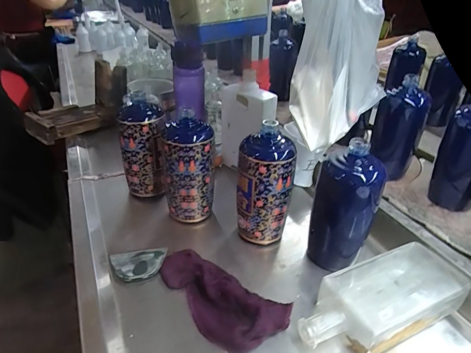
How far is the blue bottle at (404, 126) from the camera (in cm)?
62.6
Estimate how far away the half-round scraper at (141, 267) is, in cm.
48.2
